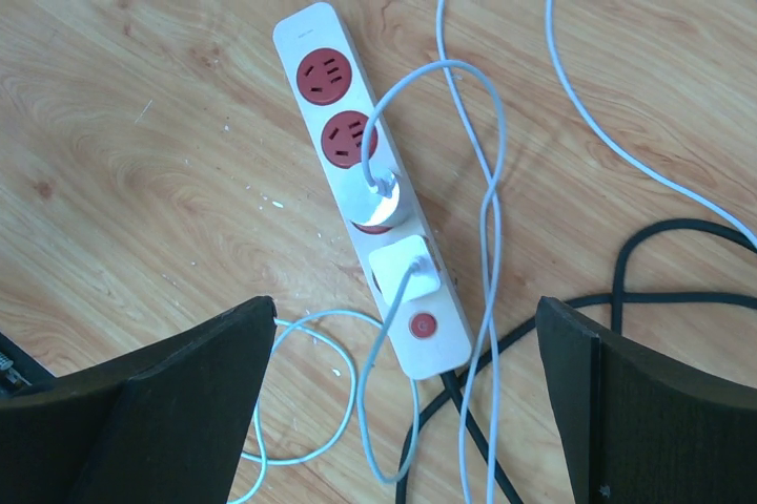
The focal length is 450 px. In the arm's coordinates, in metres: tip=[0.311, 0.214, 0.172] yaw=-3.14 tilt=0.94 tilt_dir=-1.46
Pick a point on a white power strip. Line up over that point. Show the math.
White power strip: at (430, 335)
Going straight down, the gripper lands at: (442, 294)
Offset right in the picture ≈ -0.008 m
Offset up in the picture ≈ -0.025 m
Picture right, in the arm's axes = (cos(yaw), sin(yaw)) = (cos(-3.14), sin(-3.14)) = (-1.000, -0.002)
Picture up, in the arm's axes = (-sin(yaw), cos(yaw)) = (0.002, -1.000)
Move = offset right * picture right + offset up * picture up = -0.008 * (-1.000, -0.002) + (-0.025) * (0.002, -1.000) = (0.008, 0.025) m
New position = tip + move = (0.311, 0.214) + (0.008, 0.025) = (0.319, 0.239) m
Length of the move = sqrt(0.008^2 + 0.025^2) = 0.026 m
Lined up before the move (within 0.02 m)? 0.026 >= 0.02, so no
